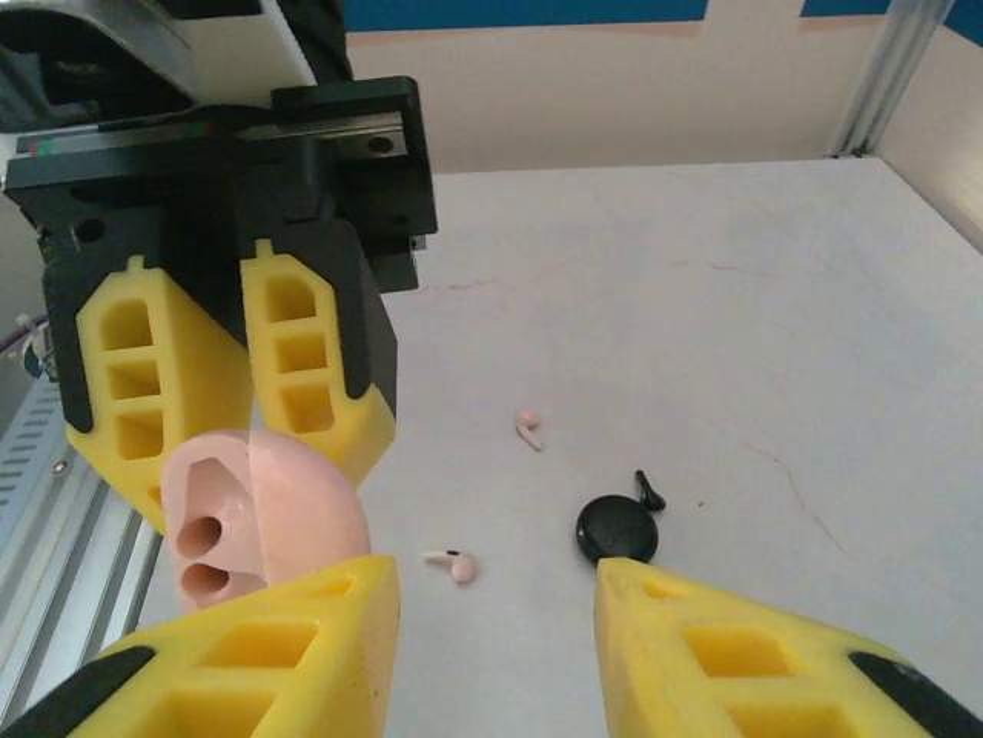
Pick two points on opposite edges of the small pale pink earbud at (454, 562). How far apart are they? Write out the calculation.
Physical size ≈ 2.6 cm
Edges: (437, 550), (474, 576)
Size in the image = √((474 - 437)² + (576 - 550)²) = 45 px
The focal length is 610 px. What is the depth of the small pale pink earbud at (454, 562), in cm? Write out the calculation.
Distance = focal length · physical size / size in the image = 610 · 2.6 / 45 = 35.2 cm
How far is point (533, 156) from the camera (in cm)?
74.9
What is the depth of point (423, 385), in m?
0.462
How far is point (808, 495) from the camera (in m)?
0.397
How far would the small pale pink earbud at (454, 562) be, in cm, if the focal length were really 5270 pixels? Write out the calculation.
Distance = focal length · physical size / size in the image = 5270 · 2.6 / 45 = 304.5 cm
